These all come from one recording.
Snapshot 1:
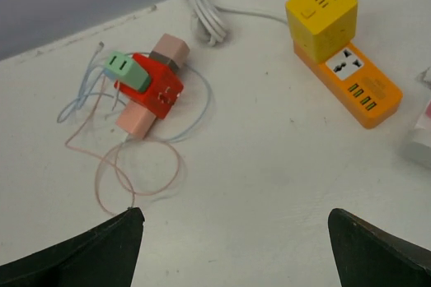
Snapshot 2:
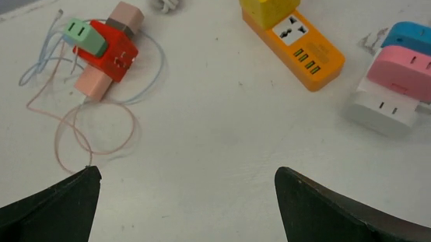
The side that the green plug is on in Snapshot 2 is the left.
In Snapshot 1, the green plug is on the left.
